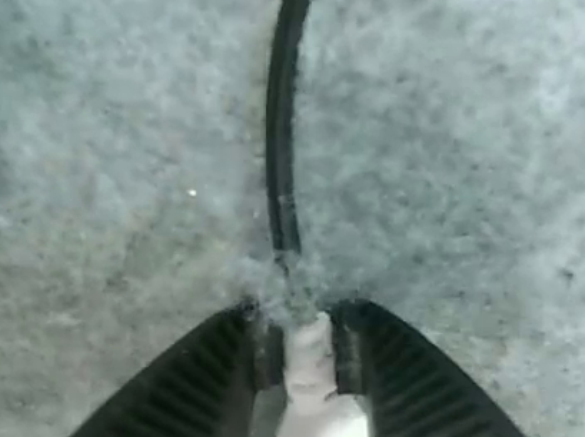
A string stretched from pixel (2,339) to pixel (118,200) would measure 1.7 inches.
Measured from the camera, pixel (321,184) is 3.9 inches away.
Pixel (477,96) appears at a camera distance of 3.4 inches.
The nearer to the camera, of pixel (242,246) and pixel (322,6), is pixel (322,6).
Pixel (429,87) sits 3.4 inches from the camera.
